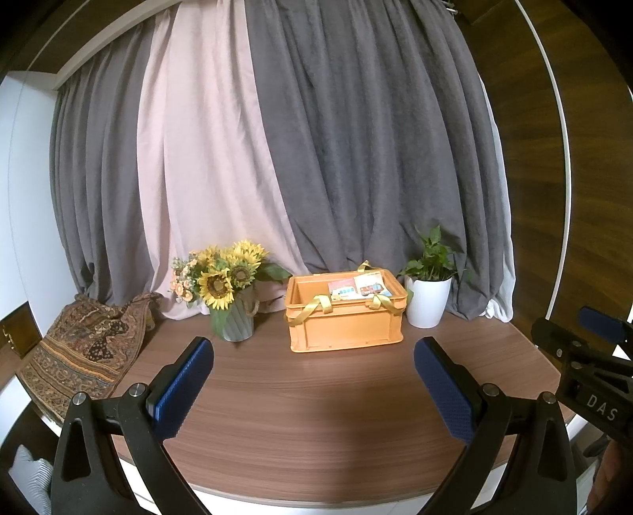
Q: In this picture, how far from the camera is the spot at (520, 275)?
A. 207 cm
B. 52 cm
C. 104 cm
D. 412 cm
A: B.
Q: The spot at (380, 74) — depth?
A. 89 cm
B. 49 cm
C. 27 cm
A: B.
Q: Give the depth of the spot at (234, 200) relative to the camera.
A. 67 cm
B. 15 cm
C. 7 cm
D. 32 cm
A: A.
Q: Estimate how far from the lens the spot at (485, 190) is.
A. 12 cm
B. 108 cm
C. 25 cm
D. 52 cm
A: D.
